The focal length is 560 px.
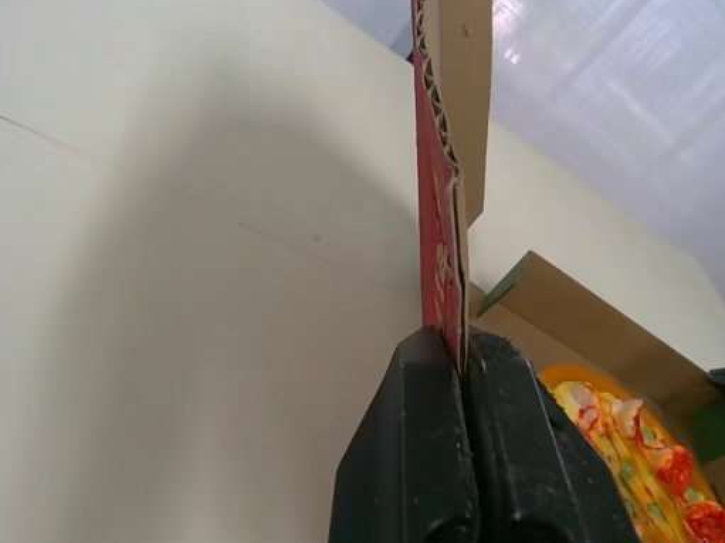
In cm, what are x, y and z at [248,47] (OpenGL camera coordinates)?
(-8.0, 15.9, -41.9)

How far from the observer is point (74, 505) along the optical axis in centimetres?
15.8

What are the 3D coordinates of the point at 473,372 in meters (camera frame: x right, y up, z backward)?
(0.015, -0.013, -0.074)

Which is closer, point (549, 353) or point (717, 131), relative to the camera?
point (549, 353)

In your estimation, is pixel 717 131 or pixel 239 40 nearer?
pixel 239 40

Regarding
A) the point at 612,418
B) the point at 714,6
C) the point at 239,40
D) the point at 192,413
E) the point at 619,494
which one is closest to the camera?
the point at 619,494

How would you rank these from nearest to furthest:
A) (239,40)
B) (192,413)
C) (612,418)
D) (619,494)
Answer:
(619,494)
(192,413)
(612,418)
(239,40)

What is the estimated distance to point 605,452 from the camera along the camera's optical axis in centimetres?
29.5

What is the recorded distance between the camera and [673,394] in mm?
386

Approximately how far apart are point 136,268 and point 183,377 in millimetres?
51

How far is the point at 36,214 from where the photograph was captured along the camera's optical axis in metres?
0.219

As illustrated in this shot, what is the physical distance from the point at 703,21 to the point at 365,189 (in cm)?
66.8

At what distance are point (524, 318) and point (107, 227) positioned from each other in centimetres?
25.0

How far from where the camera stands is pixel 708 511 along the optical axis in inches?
11.60

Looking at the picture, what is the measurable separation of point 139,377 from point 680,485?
288 mm

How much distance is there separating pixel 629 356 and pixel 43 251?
344mm

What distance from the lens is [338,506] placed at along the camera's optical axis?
0.200 feet

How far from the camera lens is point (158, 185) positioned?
0.266 m

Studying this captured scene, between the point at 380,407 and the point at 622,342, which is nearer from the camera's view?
the point at 380,407

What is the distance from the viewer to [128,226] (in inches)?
9.44

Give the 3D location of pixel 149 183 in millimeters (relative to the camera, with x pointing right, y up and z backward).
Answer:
(-95, 39, -264)

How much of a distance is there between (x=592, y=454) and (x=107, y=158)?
251mm

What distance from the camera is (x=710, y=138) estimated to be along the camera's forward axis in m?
0.871
